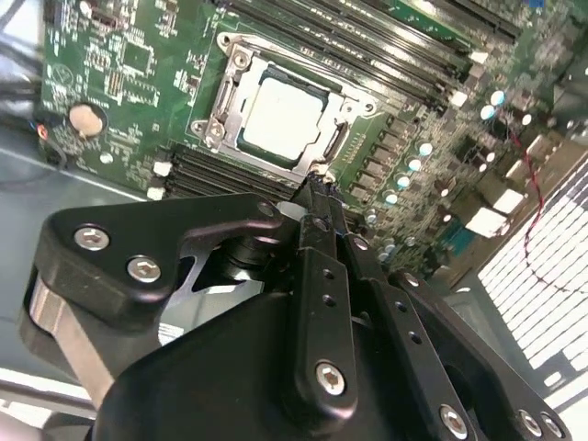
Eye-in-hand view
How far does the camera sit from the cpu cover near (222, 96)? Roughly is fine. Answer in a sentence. Looking through the camera, the cpu cover near (222, 96) is about 22 centimeters away.
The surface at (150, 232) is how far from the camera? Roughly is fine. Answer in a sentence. The distance from the camera to the surface at (150, 232) comes out to 8 centimeters.
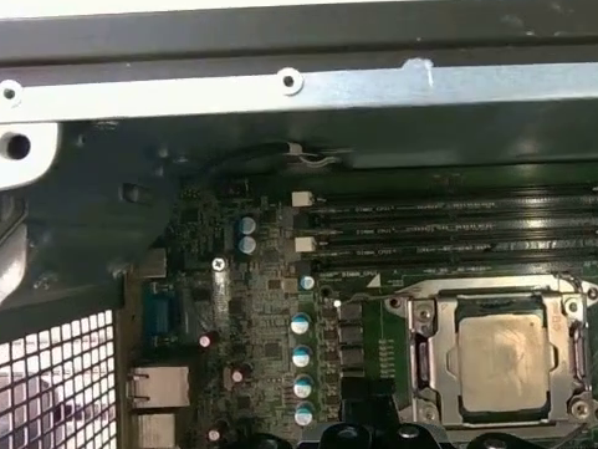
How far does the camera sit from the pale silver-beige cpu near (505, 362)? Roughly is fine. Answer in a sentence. Looking through the camera, the pale silver-beige cpu near (505, 362) is about 22 centimeters away.
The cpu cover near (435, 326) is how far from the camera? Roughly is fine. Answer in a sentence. The distance from the camera to the cpu cover near (435, 326) comes out to 22 centimeters.
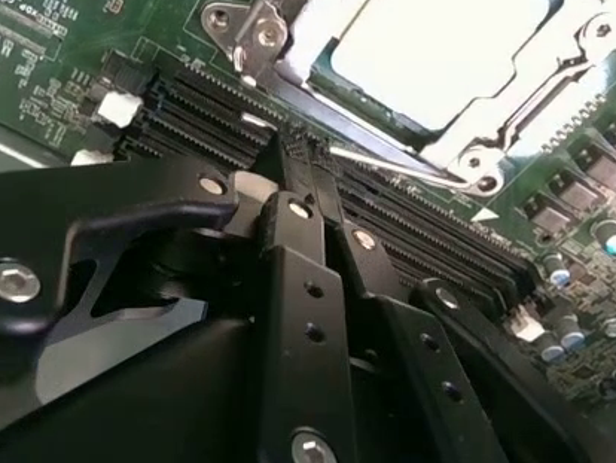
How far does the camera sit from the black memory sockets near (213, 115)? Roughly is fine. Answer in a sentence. Looking through the camera, the black memory sockets near (213, 115) are about 17 centimeters away.
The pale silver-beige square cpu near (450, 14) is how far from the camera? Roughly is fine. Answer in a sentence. The distance from the camera to the pale silver-beige square cpu near (450, 14) comes out to 14 centimeters.
